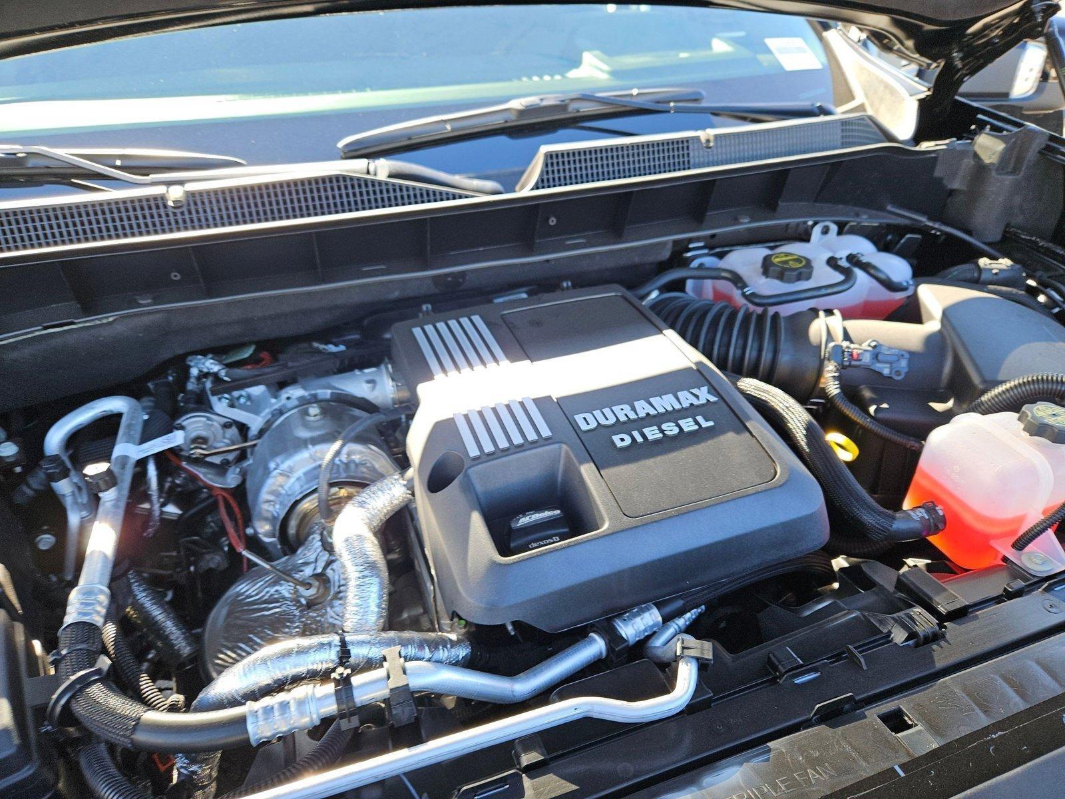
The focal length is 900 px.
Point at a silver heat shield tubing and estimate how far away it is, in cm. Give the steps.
Pixel: (367, 552)
Edge pixels: (356, 631), (379, 479)
Apparent span = sqrt((379 - 356)^2 + (631 - 479)^2) = 154 px
True span: about 17.7 cm
Depth = focal length * true span / apparent span = 900 * 17.7 / 154 = 103.4 cm
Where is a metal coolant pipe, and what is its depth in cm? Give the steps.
Pixel: (108, 505)
Edge pixels: (90, 622), (106, 397)
Apparent span = sqrt((106 - 90)^2 + (622 - 397)^2) = 226 px
True span: about 27.0 cm
Depth = focal length * true span / apparent span = 900 * 27.0 / 226 = 107.5 cm
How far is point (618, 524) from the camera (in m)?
0.961
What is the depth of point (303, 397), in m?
1.238
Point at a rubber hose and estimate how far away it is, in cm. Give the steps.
Pixel: (839, 475)
Edge pixels: (738, 379), (917, 539)
Apparent span = sqrt((917 - 738)^2 + (539 - 379)^2) = 240 px
True span: about 29.4 cm
Depth = focal length * true span / apparent span = 900 * 29.4 / 240 = 110.2 cm
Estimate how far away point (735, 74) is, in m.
1.564
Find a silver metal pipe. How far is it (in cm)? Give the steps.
Pixel: (482, 680)
Edge pixels: (323, 710), (604, 656)
Apparent span = sqrt((604 - 323)^2 + (710 - 656)^2) = 286 px
True span: about 28.3 cm
Depth = focal length * true span / apparent span = 900 * 28.3 / 286 = 89.1 cm
